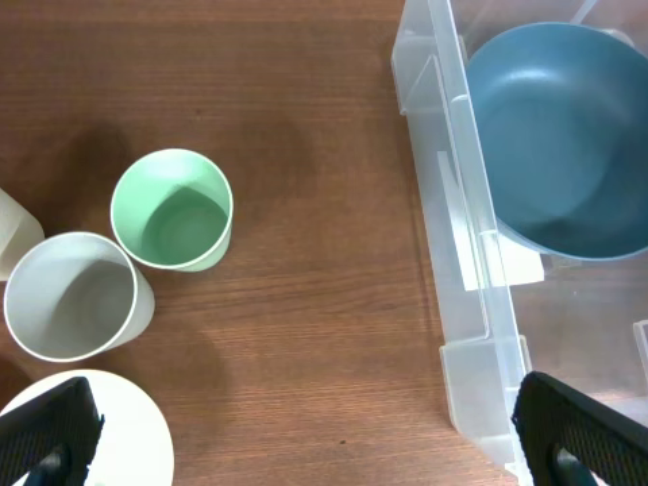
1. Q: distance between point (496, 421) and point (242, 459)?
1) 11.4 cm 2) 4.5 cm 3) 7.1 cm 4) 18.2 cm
4)
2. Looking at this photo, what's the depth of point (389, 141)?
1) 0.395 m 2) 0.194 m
1)
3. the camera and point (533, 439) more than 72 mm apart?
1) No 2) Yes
2)
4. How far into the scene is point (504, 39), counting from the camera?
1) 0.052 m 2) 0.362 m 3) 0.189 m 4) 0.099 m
2)
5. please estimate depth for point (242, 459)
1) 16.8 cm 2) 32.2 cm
2)
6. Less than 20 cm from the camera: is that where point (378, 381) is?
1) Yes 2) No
2)
